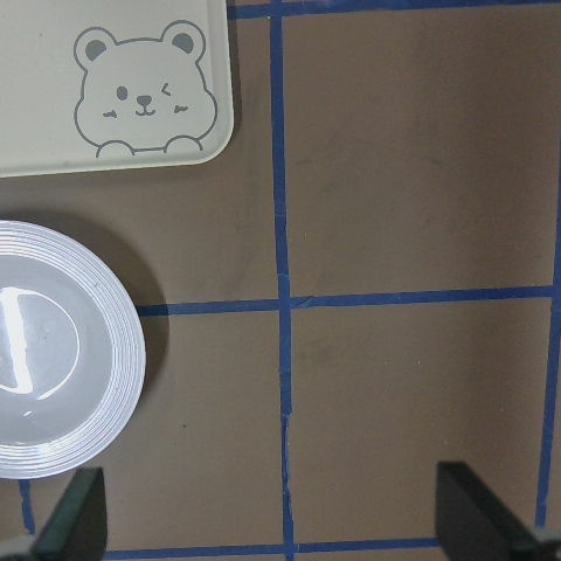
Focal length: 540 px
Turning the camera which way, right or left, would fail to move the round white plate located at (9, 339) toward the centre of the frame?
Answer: right
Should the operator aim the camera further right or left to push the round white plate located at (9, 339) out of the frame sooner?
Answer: right
